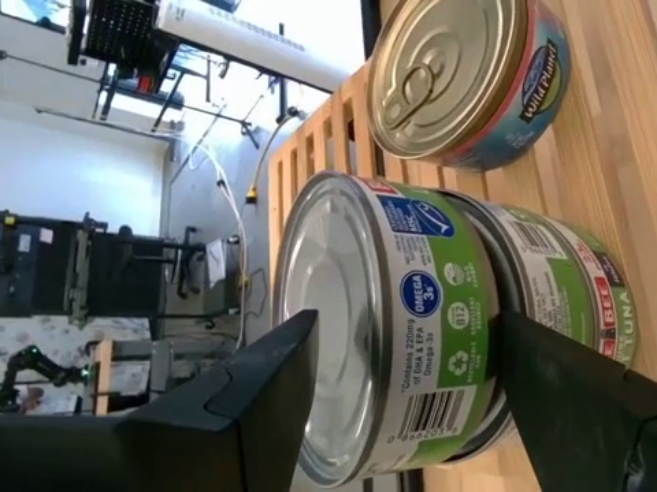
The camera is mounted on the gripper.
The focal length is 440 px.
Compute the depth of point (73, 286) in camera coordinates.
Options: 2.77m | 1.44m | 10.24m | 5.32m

2.77m

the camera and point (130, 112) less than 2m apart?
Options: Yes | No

No

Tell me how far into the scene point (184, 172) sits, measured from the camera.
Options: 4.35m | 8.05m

4.35m

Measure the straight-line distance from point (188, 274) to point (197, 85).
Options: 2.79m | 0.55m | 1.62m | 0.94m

1.62m

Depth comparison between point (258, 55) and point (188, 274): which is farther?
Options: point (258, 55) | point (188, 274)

point (188, 274)

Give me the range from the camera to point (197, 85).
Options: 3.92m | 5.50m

3.92m

